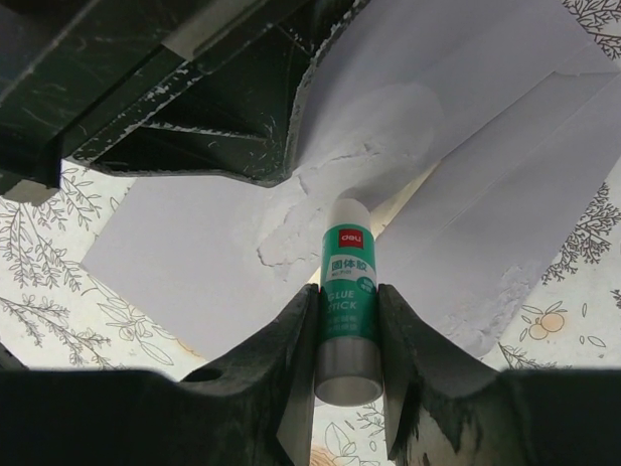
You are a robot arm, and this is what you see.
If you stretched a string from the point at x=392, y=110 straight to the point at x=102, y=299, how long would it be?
175 millimeters.
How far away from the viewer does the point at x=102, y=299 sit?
235 millimeters.
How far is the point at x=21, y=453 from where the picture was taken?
32 millimeters.
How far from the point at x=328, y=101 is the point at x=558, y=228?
104 millimeters.
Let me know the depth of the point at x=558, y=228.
165 millimeters.
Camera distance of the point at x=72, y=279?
234 millimeters.
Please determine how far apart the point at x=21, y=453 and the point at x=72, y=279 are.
226 millimeters.
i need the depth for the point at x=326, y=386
118 millimeters.
